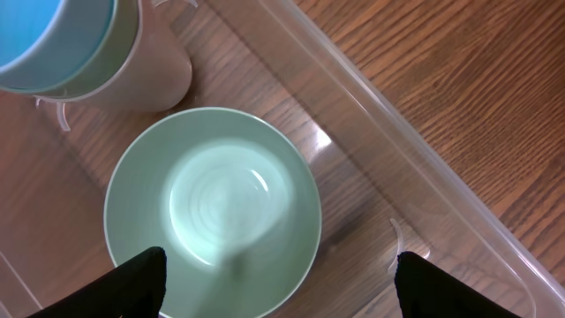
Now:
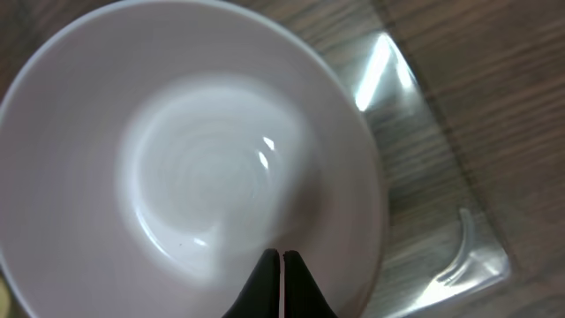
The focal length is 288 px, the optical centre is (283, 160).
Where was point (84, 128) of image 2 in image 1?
[138, 227]
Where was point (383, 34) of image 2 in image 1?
[312, 122]
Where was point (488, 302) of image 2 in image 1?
hidden
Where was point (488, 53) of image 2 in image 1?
[376, 122]
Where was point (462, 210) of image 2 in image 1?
[391, 220]
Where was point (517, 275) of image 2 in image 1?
[436, 254]
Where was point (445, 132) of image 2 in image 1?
[365, 174]
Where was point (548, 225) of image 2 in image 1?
[443, 216]
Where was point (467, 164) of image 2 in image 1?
[385, 190]
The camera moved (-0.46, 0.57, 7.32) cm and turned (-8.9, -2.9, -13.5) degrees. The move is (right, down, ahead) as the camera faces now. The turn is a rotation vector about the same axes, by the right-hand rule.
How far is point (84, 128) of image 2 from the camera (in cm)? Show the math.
In image 1: (138, 227)
Lens distortion: small
Without the rotation = (138, 227) rotated by (8.9, 2.9, 13.5) degrees = (152, 148)
Disparity in x = 152 − 84 = 68 px
Pixels from centre = 152 − 283 = -131 px
Depth = (focal length × move right − pixels from centre × move ahead) ÷ disparity = (288 × (-0.46) − (-131) × 7.32) ÷ 68 = (-132.48 − (-958.92)) ÷ 68 = 826.44 ÷ 68 = 12.2 cm
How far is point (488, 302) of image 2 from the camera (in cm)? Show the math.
In image 1: hidden, so can't triangulate
Estimated depth ≈ 13.2 cm
